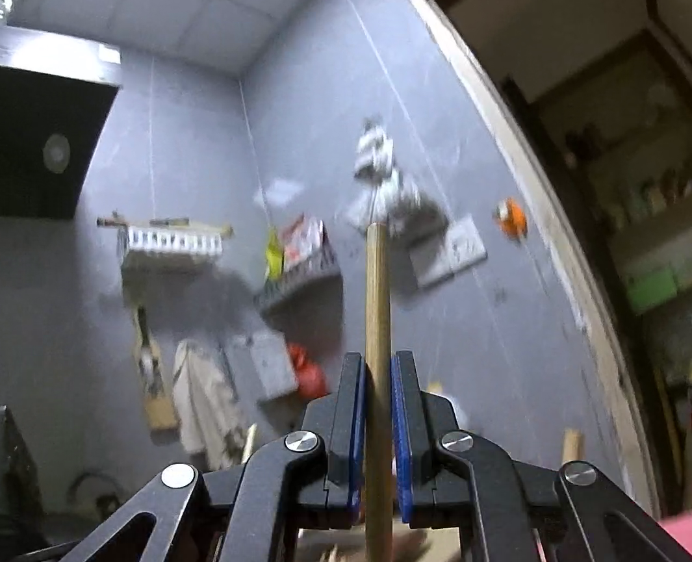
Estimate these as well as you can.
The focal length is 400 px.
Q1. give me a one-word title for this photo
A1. kitchen

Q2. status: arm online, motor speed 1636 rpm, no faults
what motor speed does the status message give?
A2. the motor speed is 1636 rpm.

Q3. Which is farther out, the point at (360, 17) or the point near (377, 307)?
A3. The point at (360, 17).

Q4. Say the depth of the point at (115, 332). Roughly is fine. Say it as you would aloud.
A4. Eighty centimetres.

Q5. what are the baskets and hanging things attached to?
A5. they're up on a plain grey wall.

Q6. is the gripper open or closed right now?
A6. nearly closed, around a stick

